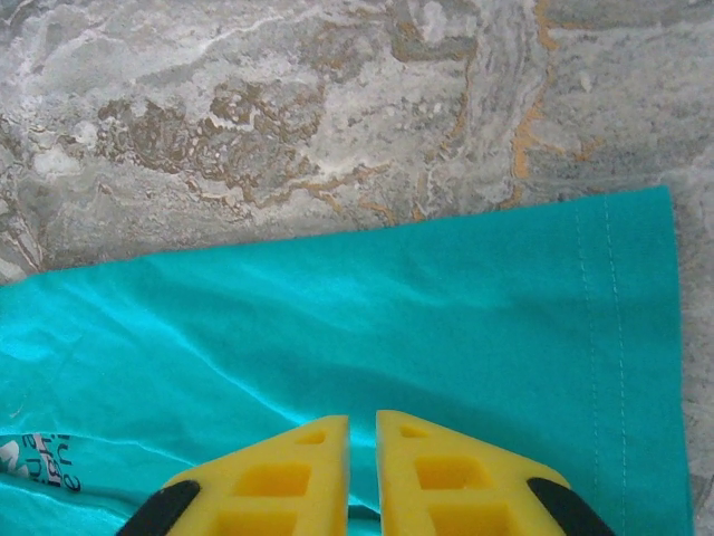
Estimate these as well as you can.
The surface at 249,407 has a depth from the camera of 16.7 cm.
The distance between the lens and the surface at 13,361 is 24.3 cm.
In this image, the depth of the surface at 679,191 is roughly 10.2 cm.
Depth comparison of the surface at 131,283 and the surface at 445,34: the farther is the surface at 131,283.
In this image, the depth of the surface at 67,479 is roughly 25.1 cm.
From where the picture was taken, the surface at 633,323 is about 10.4 cm away.
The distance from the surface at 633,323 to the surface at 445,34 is 9.1 cm.
